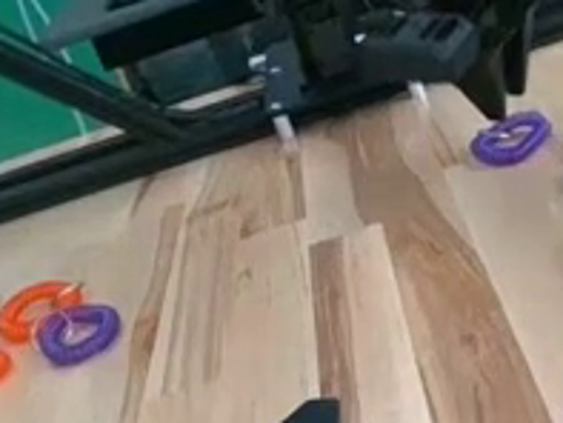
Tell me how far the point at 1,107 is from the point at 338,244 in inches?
99.13

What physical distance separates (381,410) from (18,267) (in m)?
0.371

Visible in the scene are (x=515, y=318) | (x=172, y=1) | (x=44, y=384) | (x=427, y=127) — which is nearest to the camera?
(x=515, y=318)

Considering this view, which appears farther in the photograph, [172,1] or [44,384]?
[172,1]

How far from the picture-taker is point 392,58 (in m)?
0.474

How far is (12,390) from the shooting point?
1.660ft

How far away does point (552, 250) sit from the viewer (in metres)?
0.438

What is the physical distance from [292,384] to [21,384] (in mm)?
172

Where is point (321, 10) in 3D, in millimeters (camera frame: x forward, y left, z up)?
(714, -33, 151)

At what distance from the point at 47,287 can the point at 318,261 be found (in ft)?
0.597

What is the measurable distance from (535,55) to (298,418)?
64.5 centimetres

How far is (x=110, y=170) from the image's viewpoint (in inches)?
29.98

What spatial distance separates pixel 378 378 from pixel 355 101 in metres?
0.374

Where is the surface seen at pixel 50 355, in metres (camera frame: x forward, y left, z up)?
(0.518, 0.124, -0.079)

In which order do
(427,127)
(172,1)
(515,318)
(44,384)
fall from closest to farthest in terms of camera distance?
(515,318) → (44,384) → (427,127) → (172,1)

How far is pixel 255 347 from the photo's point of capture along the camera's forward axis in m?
0.457

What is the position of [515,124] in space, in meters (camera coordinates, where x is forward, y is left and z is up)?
(0.577, -0.148, 0.054)

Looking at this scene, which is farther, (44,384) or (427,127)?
(427,127)

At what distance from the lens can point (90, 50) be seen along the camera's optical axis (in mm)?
1152

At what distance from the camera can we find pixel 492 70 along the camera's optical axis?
1.707 feet

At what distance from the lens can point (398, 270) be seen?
1.555 feet

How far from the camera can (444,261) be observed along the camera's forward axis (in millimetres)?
467

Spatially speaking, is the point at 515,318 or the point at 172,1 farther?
the point at 172,1
